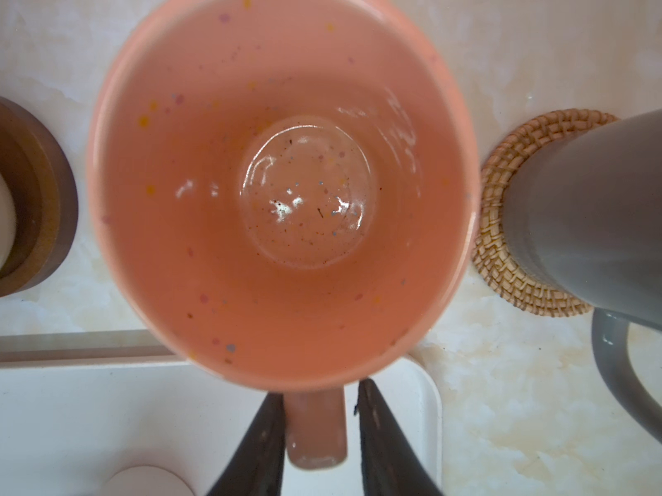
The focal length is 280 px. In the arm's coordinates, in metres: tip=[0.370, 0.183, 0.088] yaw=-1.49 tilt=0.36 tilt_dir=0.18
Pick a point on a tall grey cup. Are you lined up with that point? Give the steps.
Tall grey cup: pixel (617, 215)
Going straight down, the gripper lands at: (317, 396)
Error right in the image ≈ 0.098 m
Error up in the image ≈ 0.057 m
Image right, in the arm's axes = (cos(yaw), sin(yaw)) = (cos(-1.49), sin(-1.49)) = (0.081, -0.997)
Image up, in the arm's axes = (-sin(yaw), cos(yaw)) = (0.997, 0.081)
Move = error right · image right + error up · image up = 0.098 · (0.081, -0.997) + 0.057 · (0.997, 0.081) = (0.065, -0.093) m
Target = tip + move = (0.370, 0.183) + (0.065, -0.093) = (0.435, 0.090) m
Distance to move = √(0.065² + (-0.093)²) = 0.113 m
Lined up (within 0.02 m)? 0.113 ≥ 0.02, so no
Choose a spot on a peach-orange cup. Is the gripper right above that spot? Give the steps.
Peach-orange cup: pixel (286, 193)
Going straight down, the gripper lands at: (317, 396)
Error right in the image ≈ -0.019 m
Error up in the image ≈ 0.067 m
Image right, in the arm's axes = (cos(yaw), sin(yaw)) = (cos(-1.49), sin(-1.49)) = (0.081, -0.997)
Image up, in the arm's axes = (-sin(yaw), cos(yaw)) = (0.997, 0.081)
Move = error right · image right + error up · image up = -0.019 · (0.081, -0.997) + 0.067 · (0.997, 0.081) = (0.065, 0.024) m
Target = tip + move = (0.370, 0.183) + (0.065, 0.024) = (0.435, 0.207) m
Distance to move = √(0.065² + 0.024²) = 0.069 m
Lined up (within 0.02 m)? 0.069 ≥ 0.02, so no
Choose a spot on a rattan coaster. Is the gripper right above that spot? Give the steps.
Rattan coaster: pixel (504, 269)
Going straight down, the gripper lands at: (317, 396)
Error right in the image ≈ 0.102 m
Error up in the image ≈ 0.027 m
Image right, in the arm's axes = (cos(yaw), sin(yaw)) = (cos(-1.49), sin(-1.49)) = (0.081, -0.997)
Image up, in the arm's axes = (-sin(yaw), cos(yaw)) = (0.997, 0.081)
Move = error right · image right + error up · image up = 0.102 · (0.081, -0.997) + 0.027 · (0.997, 0.081) = (0.035, -0.100) m
Target = tip + move = (0.370, 0.183) + (0.035, -0.100) = (0.405, 0.083) m
Distance to move = √(0.035² + (-0.100)²) = 0.106 m
Lined up (within 0.02 m)? 0.106 ≥ 0.02, so no
